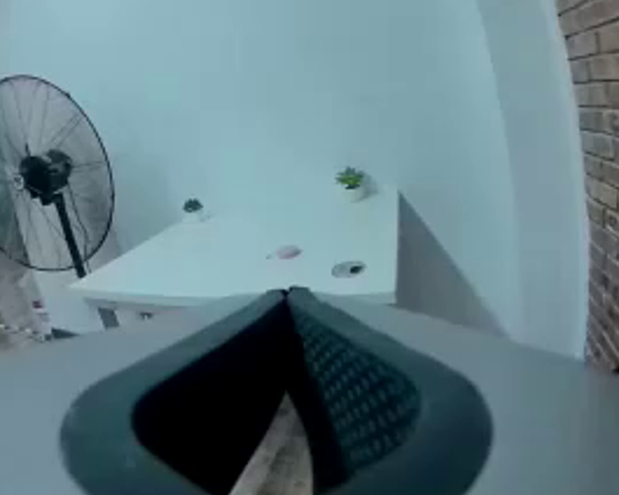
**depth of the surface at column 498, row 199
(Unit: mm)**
Its depth is about 1032 millimeters.

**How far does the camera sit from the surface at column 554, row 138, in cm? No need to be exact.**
Around 79 centimeters.

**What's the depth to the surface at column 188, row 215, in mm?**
Around 1193 millimeters.

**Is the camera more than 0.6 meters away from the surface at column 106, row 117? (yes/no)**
Yes.

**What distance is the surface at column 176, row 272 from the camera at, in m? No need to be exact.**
The camera is 0.84 meters from the surface at column 176, row 272.

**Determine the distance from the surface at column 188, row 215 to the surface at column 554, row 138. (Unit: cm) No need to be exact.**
Looks like 114 centimeters.

